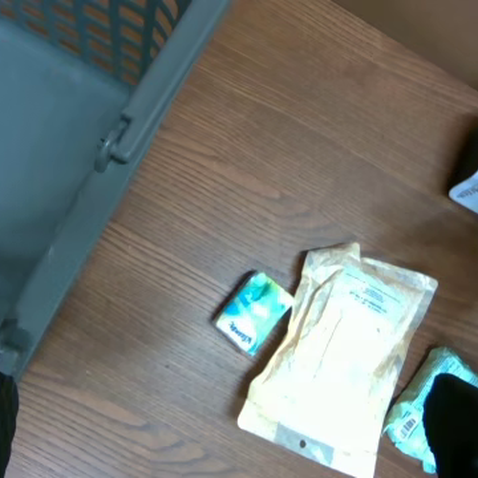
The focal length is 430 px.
Operator: Is the small teal packet further left than the gripper is?
Robot: No
Operator: Based on this wrist cam shot, is the beige pouch left of where the TCP is now?
Robot: No
